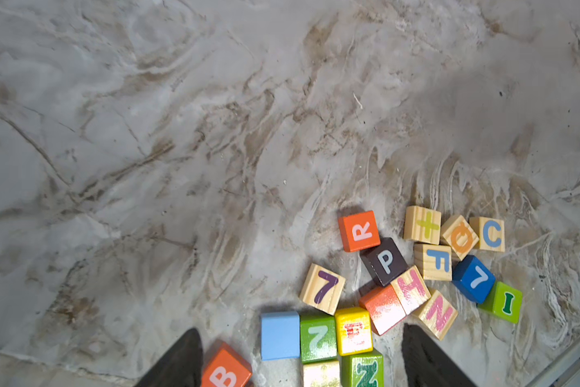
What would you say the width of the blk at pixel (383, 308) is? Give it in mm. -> 28 millimeters
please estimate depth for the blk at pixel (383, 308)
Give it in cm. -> 23.6 centimeters
